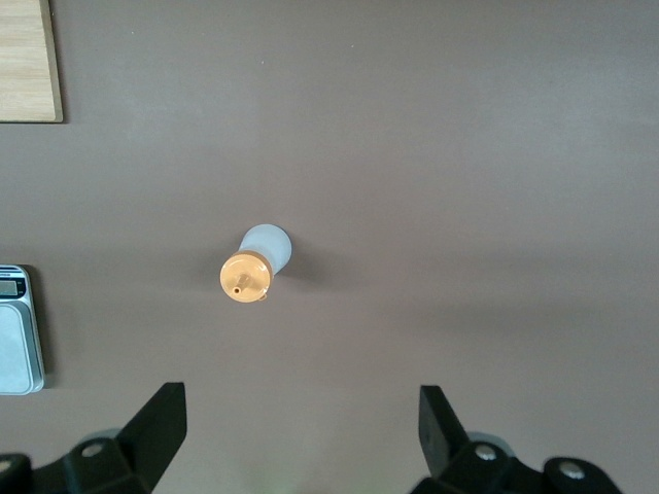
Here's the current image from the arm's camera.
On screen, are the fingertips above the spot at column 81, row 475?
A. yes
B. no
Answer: A. yes
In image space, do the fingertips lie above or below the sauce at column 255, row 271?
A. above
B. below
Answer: B. below
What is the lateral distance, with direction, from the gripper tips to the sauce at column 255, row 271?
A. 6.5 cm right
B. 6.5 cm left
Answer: B. 6.5 cm left
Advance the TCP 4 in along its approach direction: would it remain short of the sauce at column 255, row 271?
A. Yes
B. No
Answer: A. Yes
